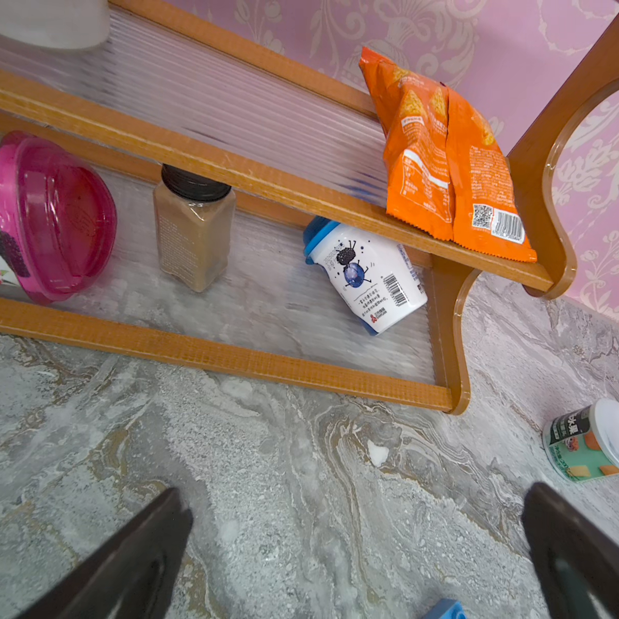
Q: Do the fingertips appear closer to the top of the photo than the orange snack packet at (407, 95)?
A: no
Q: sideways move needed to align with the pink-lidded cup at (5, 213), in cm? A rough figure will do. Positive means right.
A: -20
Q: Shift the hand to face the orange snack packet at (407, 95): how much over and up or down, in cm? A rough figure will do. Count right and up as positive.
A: (3, 10)
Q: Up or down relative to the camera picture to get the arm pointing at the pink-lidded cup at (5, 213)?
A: up
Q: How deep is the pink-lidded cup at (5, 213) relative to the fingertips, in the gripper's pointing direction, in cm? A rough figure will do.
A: 13
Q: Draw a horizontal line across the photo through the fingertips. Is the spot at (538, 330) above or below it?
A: above
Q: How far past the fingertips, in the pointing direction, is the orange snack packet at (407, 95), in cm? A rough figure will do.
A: 19
